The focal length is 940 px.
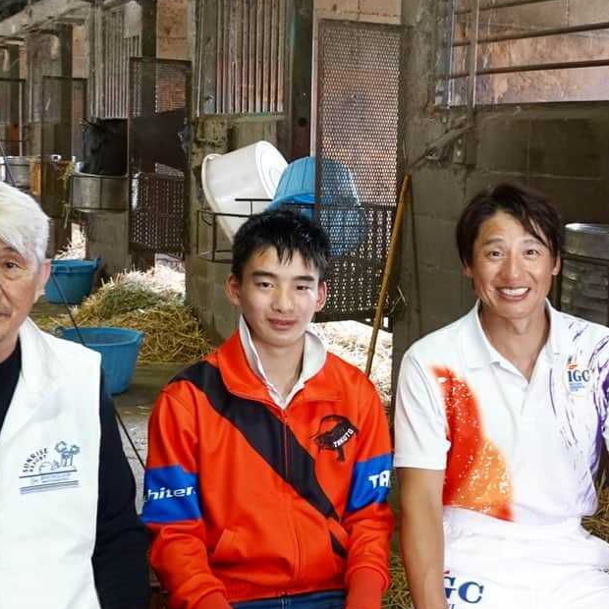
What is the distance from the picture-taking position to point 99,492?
1.58m

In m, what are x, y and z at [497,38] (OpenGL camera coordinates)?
(0.81, 1.12, -3.95)

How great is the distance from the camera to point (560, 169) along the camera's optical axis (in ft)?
12.1

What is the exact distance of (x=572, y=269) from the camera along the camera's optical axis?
2671 mm

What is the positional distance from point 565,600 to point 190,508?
0.69 meters

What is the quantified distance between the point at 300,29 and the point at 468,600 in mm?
4283

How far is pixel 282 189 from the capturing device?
4.54 metres

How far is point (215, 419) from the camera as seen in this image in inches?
65.8

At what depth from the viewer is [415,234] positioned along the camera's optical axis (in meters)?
4.67

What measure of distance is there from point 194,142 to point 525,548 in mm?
5215

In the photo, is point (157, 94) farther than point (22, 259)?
Yes

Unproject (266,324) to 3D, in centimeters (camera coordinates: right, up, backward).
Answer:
(-7, -4, -171)

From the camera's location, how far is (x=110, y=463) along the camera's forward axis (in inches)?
62.5

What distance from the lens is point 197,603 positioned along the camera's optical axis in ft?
5.09

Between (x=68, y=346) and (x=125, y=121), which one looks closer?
(x=68, y=346)

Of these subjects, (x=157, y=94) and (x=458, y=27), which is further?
(x=157, y=94)

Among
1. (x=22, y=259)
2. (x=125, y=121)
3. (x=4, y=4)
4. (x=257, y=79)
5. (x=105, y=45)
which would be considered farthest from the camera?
(x=4, y=4)

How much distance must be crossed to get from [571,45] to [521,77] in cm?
74

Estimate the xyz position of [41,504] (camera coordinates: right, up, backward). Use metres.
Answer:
(-0.42, -0.32, -1.48)

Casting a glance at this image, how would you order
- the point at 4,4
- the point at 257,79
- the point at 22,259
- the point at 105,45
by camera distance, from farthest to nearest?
1. the point at 4,4
2. the point at 105,45
3. the point at 257,79
4. the point at 22,259

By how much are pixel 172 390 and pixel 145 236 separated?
5233 millimetres

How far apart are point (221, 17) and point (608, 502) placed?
4.48 metres

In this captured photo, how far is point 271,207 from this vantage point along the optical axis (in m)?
4.45
